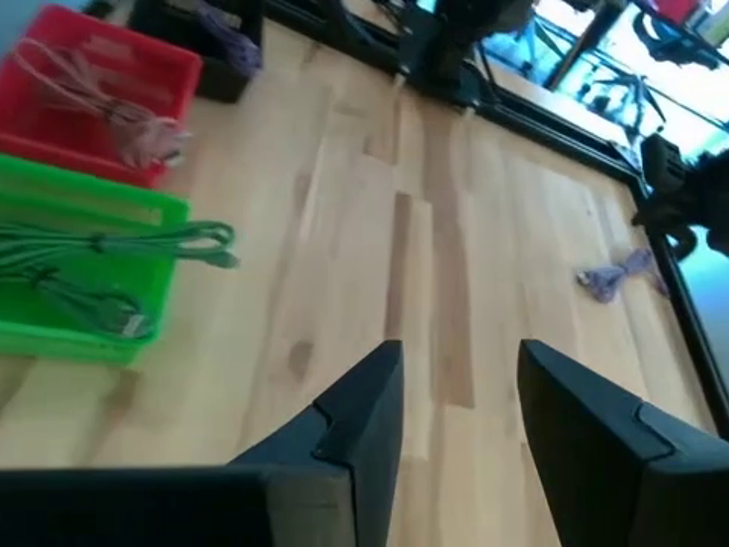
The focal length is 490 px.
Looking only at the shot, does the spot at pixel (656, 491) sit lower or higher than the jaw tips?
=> lower
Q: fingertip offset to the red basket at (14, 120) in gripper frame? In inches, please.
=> left by 11.9, up by 1.4, forward by 10.5
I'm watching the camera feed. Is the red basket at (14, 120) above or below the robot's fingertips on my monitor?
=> above
